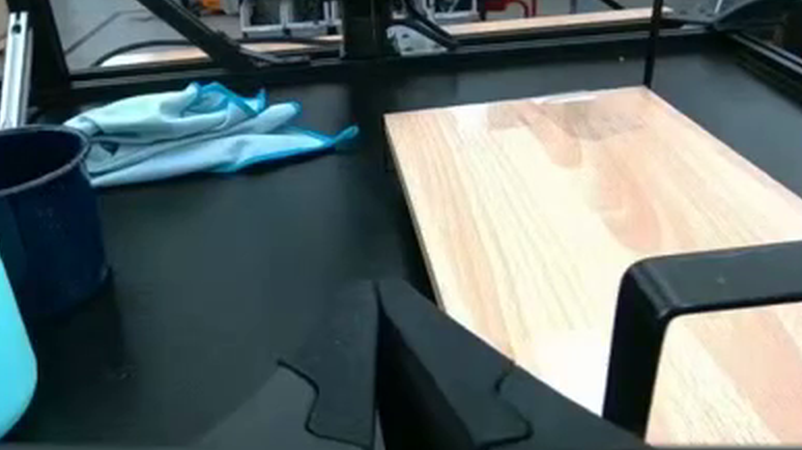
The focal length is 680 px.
Q1. Sweeping left in the camera image, does the gripper travel away from or toward the navy mug?
A1. toward

Q2. Facing the lens head-on, would the navy mug be off to your right or left?
A2. right

